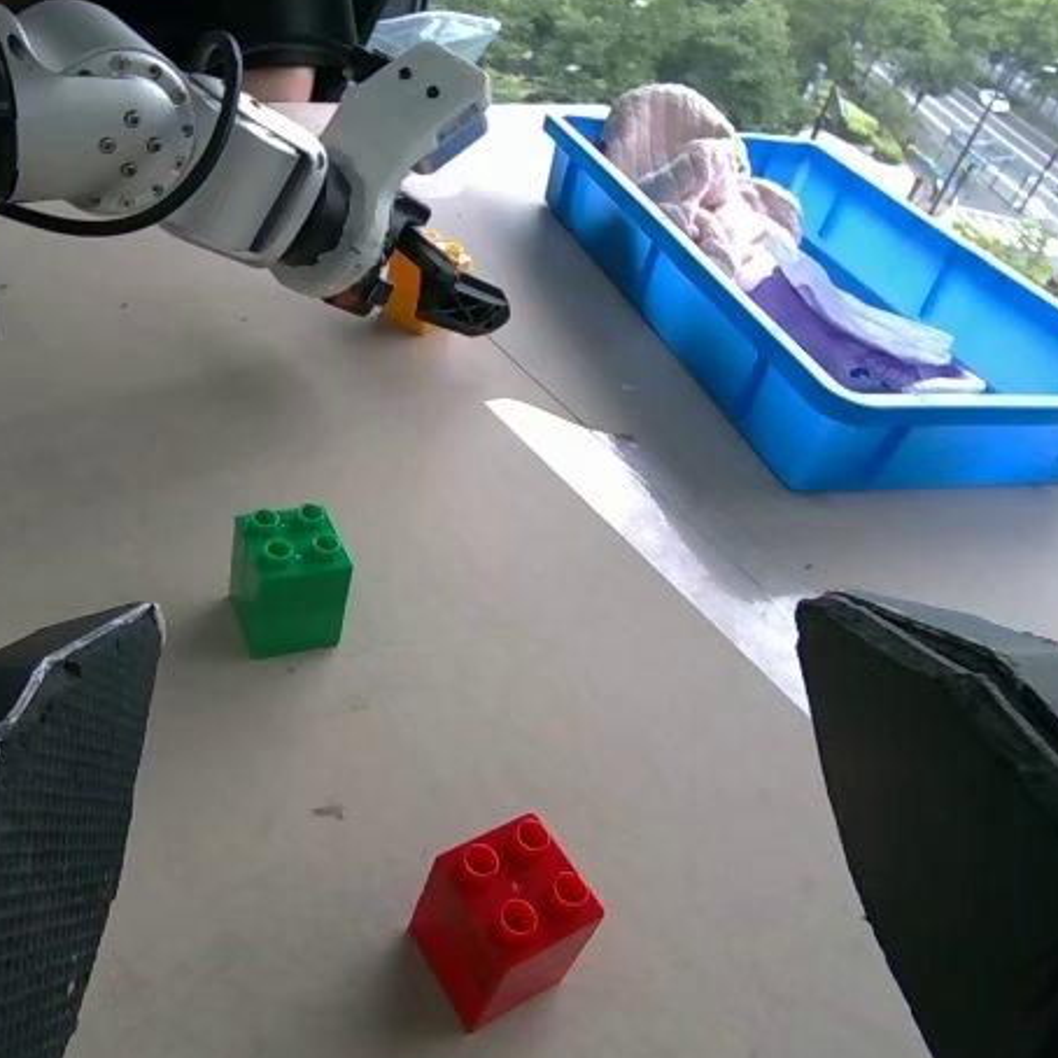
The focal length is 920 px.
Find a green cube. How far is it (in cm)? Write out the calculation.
Position in the image: (290, 560)
Opposite edges: (280, 511), (303, 649)
Apparent size = √((303 − 280)² + (649 − 511)²) = 140 px
Real size ≈ 4.5 cm
Depth = focal length × real size ÷ apparent size = 920 × 4.5 ÷ 140 = 29.6 cm
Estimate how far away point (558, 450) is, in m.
0.417
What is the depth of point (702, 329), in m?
0.476
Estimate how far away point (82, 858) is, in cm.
7.9
